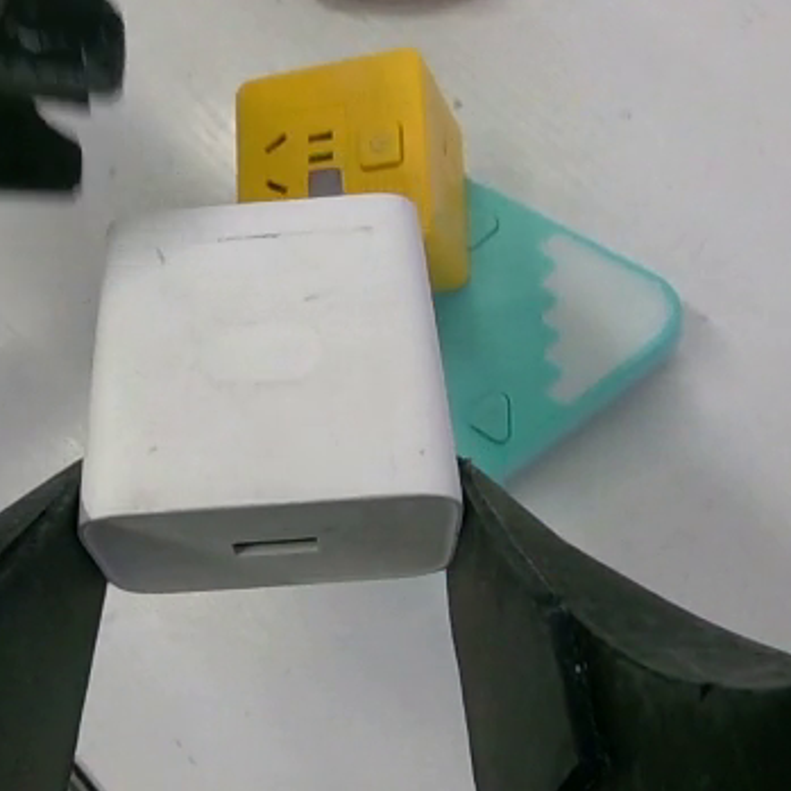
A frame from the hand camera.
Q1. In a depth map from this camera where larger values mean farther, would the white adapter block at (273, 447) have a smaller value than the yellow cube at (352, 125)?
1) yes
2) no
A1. 1)

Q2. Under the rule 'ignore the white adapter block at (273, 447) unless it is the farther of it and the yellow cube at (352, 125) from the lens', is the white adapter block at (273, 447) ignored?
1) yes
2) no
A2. 1)

